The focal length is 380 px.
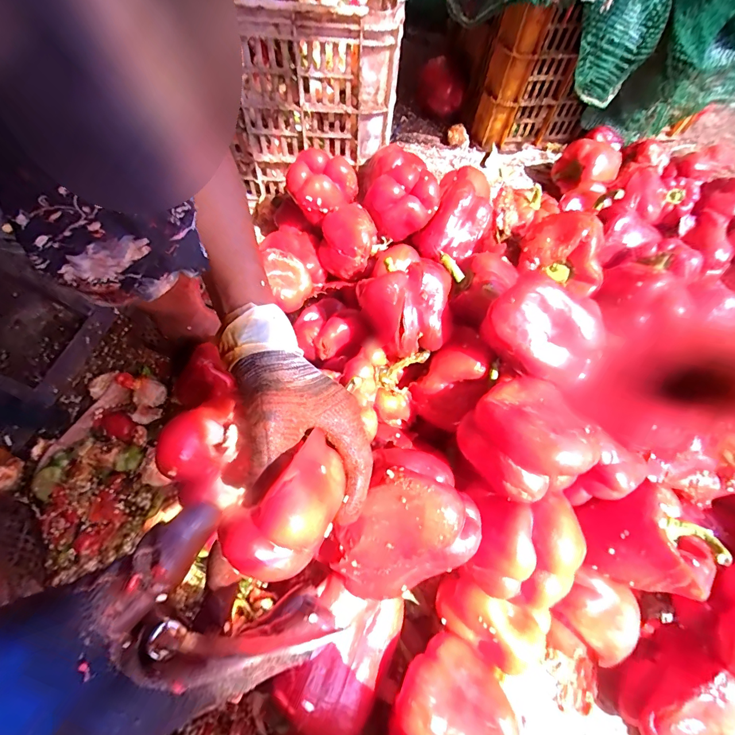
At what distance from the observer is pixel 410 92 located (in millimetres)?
838

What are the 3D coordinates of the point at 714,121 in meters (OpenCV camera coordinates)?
(0.801, -0.568, 0.881)

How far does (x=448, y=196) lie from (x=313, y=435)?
1.302 feet

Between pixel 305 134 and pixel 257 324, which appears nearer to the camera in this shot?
pixel 257 324

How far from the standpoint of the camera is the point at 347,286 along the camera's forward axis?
0.52 m

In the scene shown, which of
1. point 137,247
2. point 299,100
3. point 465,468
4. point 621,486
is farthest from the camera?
point 299,100

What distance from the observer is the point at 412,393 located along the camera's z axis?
411 millimetres

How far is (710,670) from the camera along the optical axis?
0.34 meters

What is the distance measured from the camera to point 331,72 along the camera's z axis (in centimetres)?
50.9

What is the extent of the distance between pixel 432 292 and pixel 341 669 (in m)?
0.35

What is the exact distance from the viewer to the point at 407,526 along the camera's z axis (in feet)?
0.96

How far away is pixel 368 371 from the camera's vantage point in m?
0.41

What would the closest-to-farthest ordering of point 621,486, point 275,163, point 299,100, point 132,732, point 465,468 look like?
point 132,732
point 621,486
point 465,468
point 299,100
point 275,163

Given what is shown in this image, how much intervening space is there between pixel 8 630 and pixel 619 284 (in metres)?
0.55

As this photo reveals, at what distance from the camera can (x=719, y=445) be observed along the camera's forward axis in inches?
14.33

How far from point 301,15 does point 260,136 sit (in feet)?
0.56

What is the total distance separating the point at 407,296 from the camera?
0.38 meters

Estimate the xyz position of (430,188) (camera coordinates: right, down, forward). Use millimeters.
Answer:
(84, -239, 507)

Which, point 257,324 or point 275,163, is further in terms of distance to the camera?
point 275,163

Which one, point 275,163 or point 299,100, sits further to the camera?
point 275,163

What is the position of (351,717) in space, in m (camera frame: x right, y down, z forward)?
(-0.013, 0.293, 0.319)

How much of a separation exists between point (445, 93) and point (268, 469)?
86.9 cm

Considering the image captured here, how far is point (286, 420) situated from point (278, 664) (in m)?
0.12
